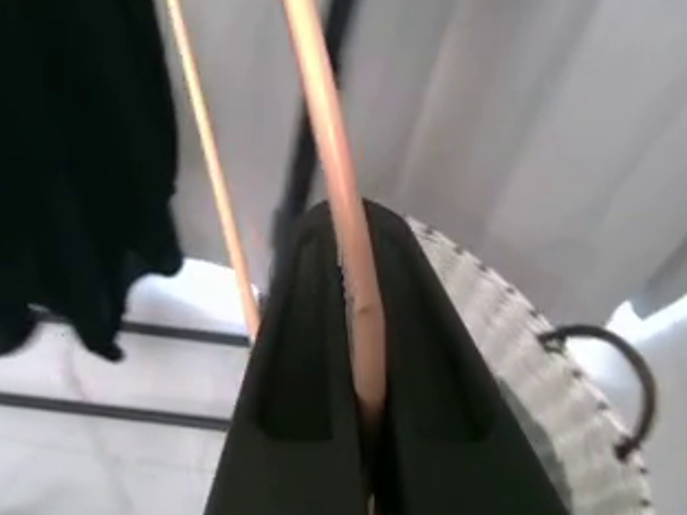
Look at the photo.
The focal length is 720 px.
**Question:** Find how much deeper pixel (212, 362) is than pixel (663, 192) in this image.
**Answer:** The camera's distance to pixel (212, 362) is greater than its distance to pixel (663, 192) by 0.177 m.

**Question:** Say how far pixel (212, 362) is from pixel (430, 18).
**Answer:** Measured in 3D, the distance from pixel (212, 362) to pixel (430, 18) is 0.653 m.

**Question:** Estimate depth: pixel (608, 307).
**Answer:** The range from the camera to pixel (608, 307) is 1.249 m.

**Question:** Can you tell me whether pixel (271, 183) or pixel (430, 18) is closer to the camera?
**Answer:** Looking at pixel (271, 183) and pixel (430, 18), what sits nearer the lens is pixel (430, 18).

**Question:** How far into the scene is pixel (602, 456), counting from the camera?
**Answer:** From where the picture was taken, pixel (602, 456) is about 0.781 m away.

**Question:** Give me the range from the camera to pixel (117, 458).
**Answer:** The estimated depth of pixel (117, 458) from the camera is 1.058 m.

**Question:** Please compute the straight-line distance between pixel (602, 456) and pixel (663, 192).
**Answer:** Measured point to point, pixel (602, 456) and pixel (663, 192) are 0.388 m apart.

